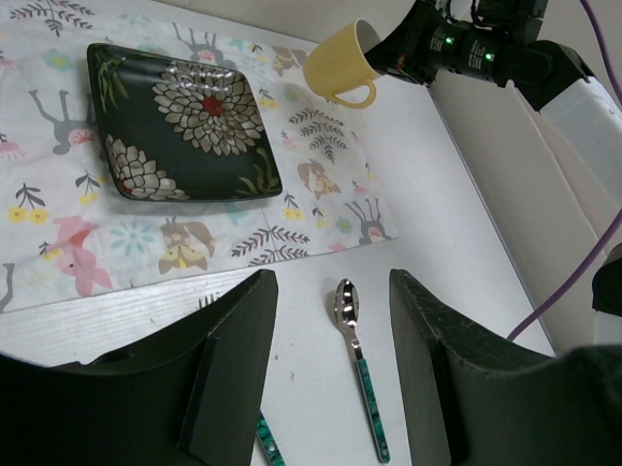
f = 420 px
the depth move for the teal-handled fork near (x=269, y=445) to reach the yellow cup near (x=337, y=68), relative to the camera, is farther
With respect to the yellow cup near (x=337, y=68), the plate near (x=179, y=122) is positioned to the left in the frame.
Vertical direction in the photo, the plate near (x=179, y=122) to the teal-handled fork near (x=269, y=445): down.
Along the image's vertical axis, the teal-handled fork near (x=269, y=445) is displaced from the yellow cup near (x=337, y=68) in this direction: down.
